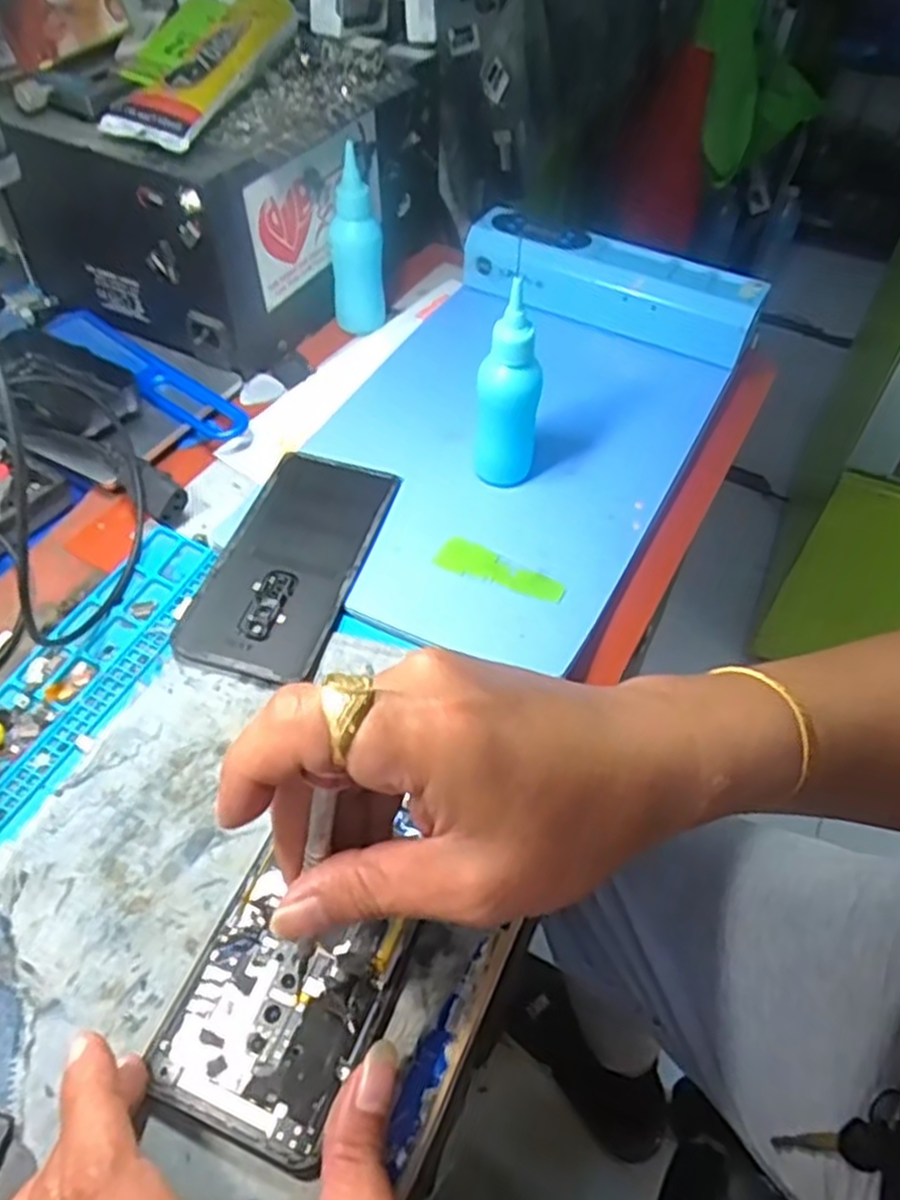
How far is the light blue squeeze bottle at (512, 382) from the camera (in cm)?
43.2
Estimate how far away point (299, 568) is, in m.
0.42
